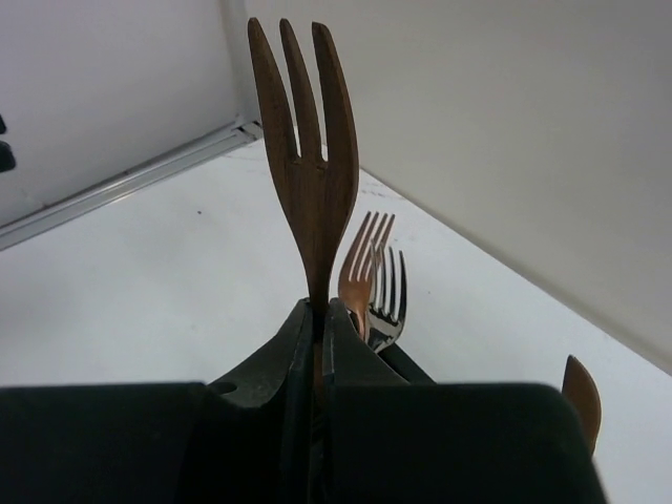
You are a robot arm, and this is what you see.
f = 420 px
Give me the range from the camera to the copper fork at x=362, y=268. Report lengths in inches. 9.7
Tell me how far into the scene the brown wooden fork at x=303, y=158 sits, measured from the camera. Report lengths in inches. 4.6
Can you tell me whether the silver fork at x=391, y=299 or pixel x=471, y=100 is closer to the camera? silver fork at x=391, y=299
